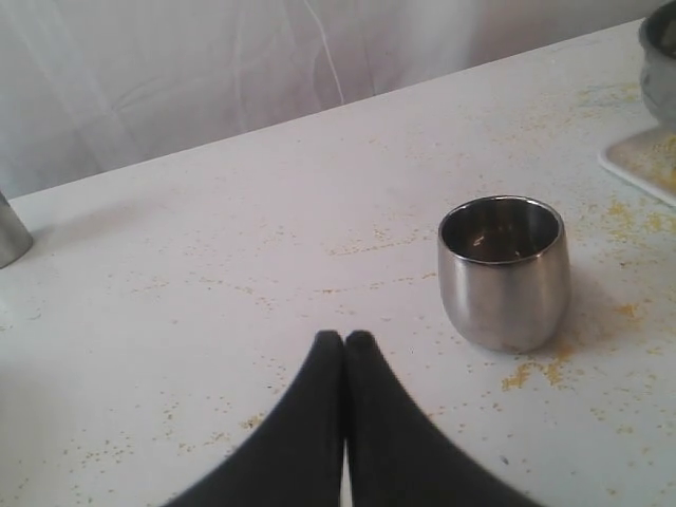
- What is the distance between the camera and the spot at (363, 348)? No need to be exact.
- About 11 cm.
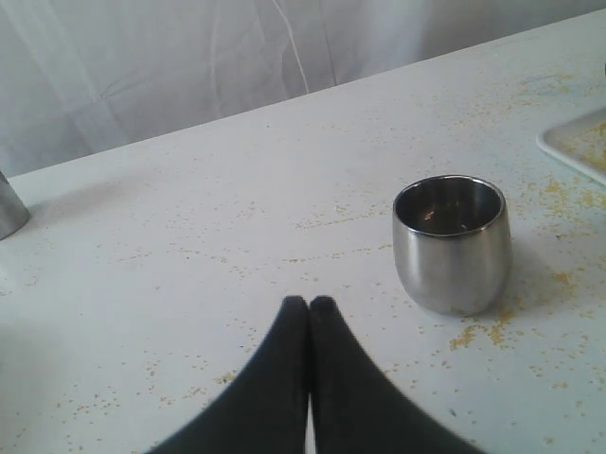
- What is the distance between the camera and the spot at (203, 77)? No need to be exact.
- About 77 cm.
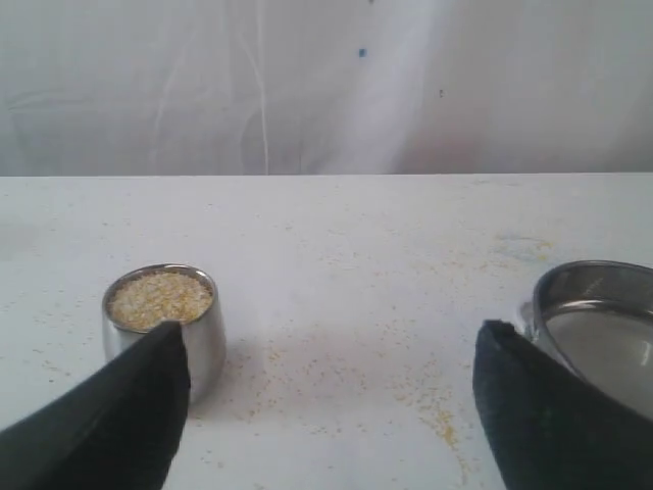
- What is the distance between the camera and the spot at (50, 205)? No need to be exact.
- About 55 cm.
